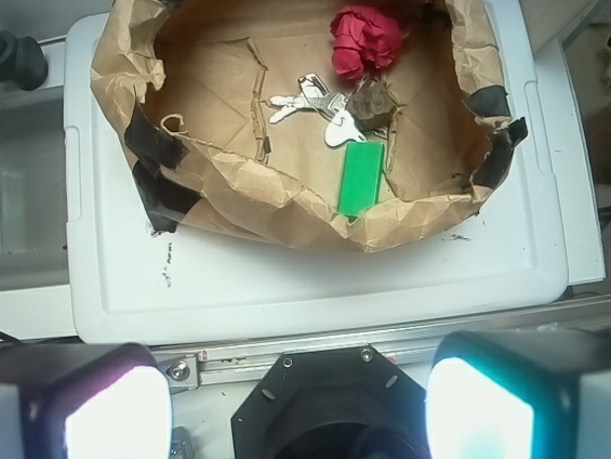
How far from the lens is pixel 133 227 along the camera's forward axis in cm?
27.9

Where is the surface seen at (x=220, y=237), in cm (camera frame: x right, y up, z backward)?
(-6.8, -0.6, -28.1)

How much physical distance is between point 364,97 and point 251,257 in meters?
0.15

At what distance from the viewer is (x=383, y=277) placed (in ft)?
0.92

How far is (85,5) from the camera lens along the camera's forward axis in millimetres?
284

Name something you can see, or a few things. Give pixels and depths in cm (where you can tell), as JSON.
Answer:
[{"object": "block", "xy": [360, 178], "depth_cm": 28.0}, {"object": "chunk", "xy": [370, 103], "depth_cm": 27.2}, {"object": "black base mount", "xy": [320, 422]}, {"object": "red ball", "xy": [366, 40], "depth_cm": 27.4}]

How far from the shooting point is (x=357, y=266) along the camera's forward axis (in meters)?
0.28

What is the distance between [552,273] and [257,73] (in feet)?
0.96

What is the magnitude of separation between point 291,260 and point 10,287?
0.25 m

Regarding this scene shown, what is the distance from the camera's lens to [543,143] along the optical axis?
0.958 feet

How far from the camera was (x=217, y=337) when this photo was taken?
271mm

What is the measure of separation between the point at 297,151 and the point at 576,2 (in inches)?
9.21

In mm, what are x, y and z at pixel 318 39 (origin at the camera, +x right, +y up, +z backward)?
(11, 164, -308)

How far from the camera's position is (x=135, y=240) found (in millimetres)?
278

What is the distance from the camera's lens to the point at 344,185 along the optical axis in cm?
28.1
